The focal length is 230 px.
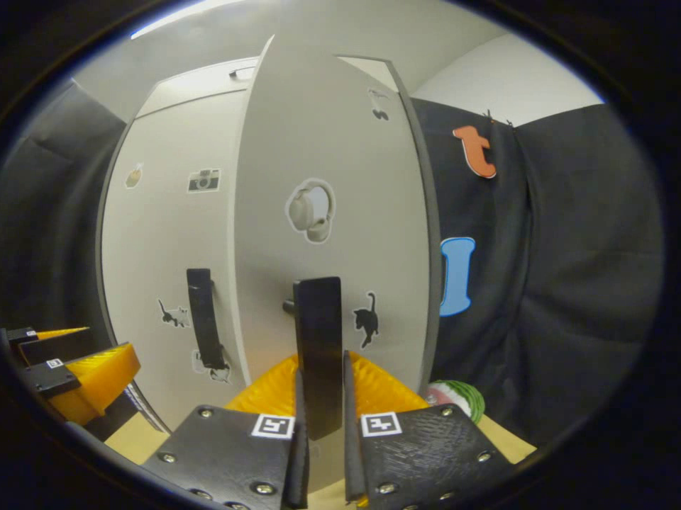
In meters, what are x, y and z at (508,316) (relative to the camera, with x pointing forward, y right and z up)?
(0.598, 0.582, -0.231)

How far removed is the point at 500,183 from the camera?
59.9 cm

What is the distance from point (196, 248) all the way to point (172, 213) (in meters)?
0.057

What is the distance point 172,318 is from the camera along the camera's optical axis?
19.0 cm

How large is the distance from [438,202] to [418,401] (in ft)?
2.011

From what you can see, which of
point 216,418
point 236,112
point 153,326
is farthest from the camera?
point 236,112

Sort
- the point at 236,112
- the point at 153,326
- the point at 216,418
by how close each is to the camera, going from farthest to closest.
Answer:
the point at 236,112 > the point at 153,326 > the point at 216,418

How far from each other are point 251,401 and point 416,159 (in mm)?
291

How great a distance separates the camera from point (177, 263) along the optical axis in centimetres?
19.6

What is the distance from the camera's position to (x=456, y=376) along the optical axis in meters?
0.617

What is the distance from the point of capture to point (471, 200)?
0.598 metres

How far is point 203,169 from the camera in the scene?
0.209 meters

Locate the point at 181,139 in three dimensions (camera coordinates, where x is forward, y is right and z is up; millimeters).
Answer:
(202, -201, 172)

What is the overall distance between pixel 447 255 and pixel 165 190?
645 mm

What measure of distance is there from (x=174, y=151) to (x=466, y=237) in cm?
70.7

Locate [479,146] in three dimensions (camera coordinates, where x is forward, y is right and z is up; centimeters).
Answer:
(60.1, 49.1, 43.0)

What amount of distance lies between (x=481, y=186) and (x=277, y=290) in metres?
0.738

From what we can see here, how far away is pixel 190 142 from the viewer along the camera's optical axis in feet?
0.675

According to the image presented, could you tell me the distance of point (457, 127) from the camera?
1.971 ft

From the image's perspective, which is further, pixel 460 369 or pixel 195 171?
pixel 460 369

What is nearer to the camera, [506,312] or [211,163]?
[211,163]

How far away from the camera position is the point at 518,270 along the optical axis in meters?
0.589
